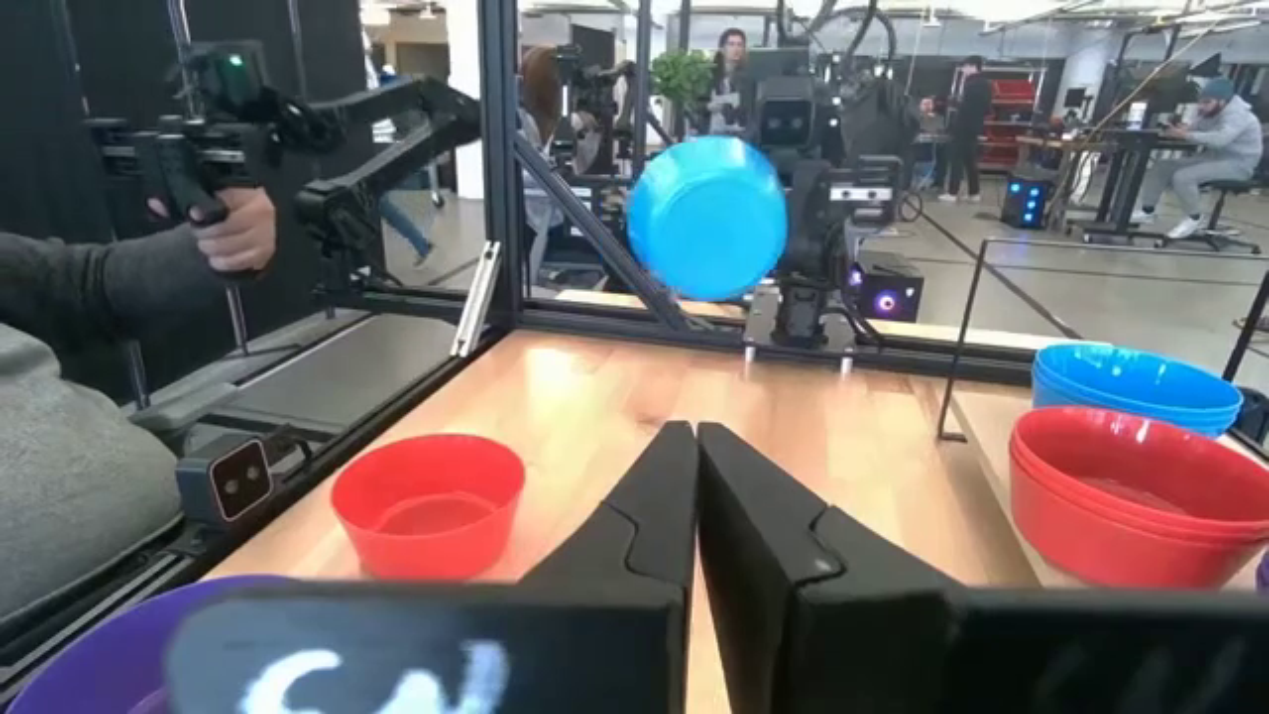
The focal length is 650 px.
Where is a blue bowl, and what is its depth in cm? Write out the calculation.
Position in the image: (706, 199)
Edges: (707, 137), (707, 300)
Size in pixels = 300 - 137 = 163 px
Actual size ≈ 13.6 cm
Distance = focal length · actual size / size in pixels = 650 · 13.6 / 163 = 54.2 cm
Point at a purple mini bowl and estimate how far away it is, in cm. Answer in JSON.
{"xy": [104, 677], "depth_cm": 27.4}
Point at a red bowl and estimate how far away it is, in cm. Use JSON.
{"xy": [1139, 465], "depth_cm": 39.1}
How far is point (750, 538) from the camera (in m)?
0.07
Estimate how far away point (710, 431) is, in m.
0.10
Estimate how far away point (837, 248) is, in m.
0.58
